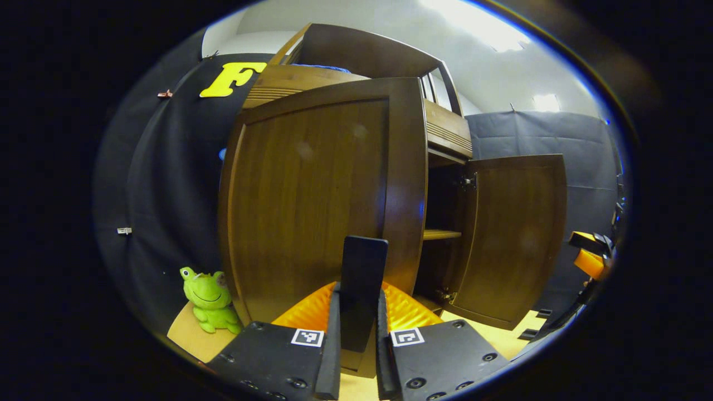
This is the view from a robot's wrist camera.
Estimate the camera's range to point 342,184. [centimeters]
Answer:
16.0 centimeters
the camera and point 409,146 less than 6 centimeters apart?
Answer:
nope
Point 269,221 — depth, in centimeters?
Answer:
18.8 centimeters
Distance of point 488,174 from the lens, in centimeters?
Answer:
34.6 centimeters
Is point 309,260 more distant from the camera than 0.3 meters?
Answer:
nope
